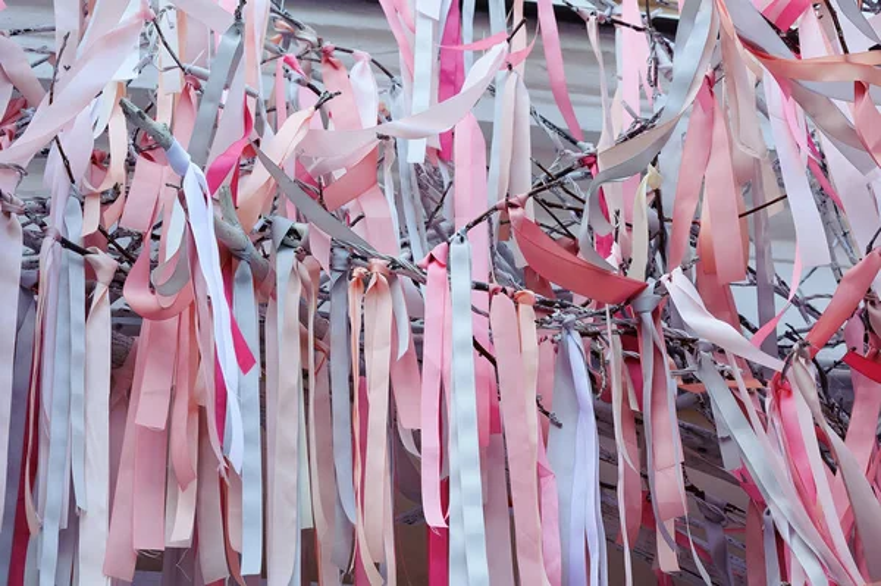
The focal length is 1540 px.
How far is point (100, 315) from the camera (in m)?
1.991
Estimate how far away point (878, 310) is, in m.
2.056
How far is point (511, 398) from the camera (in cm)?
194.4
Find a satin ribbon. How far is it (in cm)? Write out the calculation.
Location: (215, 288)
Edges: (176, 141), (241, 467)
Span in pixels = √((241 − 176)² + (467 − 141)²) = 332 px
Actual span ≈ 39.1 cm
Depth = focal length × actual span / span in pixels = 1540 × 39.1 / 332 = 181.4 cm
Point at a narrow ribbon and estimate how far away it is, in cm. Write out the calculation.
Location: (250, 423)
Edges: (247, 262), (256, 573)
Span in pixels = √((256 − 247)² + (573 − 262)²) = 311 px
Actual span ≈ 38.9 cm
Depth = focal length × actual span / span in pixels = 1540 × 38.9 / 311 = 192.6 cm
